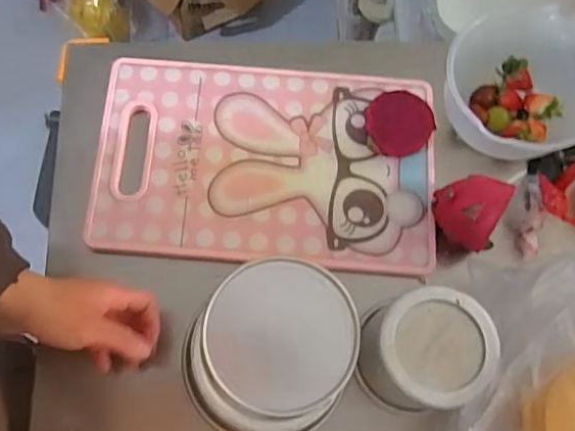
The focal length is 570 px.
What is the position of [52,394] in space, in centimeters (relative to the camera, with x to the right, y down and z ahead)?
(-24.4, 18.6, 57.0)

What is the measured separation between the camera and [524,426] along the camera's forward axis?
1.499 feet

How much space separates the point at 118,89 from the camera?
0.623 m

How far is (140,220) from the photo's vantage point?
22.90 inches

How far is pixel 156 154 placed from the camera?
1.987ft

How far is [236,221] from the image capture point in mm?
586

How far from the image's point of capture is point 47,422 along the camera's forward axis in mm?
558

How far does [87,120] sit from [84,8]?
0.835 metres

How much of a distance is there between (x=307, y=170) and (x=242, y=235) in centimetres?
10.1

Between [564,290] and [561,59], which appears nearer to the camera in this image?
[564,290]

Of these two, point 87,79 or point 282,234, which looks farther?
point 87,79

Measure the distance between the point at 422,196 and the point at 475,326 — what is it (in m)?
0.170

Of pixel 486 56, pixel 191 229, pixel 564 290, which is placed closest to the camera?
pixel 564 290

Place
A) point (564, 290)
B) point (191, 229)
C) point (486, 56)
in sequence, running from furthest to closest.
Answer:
point (486, 56), point (191, 229), point (564, 290)

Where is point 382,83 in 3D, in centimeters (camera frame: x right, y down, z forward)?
(10.3, -14.6, 64.6)

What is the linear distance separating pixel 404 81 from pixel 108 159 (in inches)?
13.36

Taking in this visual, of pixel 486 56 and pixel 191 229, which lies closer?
pixel 191 229

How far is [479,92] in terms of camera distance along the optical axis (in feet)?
2.078

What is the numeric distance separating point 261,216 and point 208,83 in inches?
6.61

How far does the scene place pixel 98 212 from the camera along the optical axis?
1.879ft

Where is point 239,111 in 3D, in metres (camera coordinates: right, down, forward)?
(-0.055, -0.113, 0.624)

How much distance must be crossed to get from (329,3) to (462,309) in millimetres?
1272

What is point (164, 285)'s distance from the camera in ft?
2.450
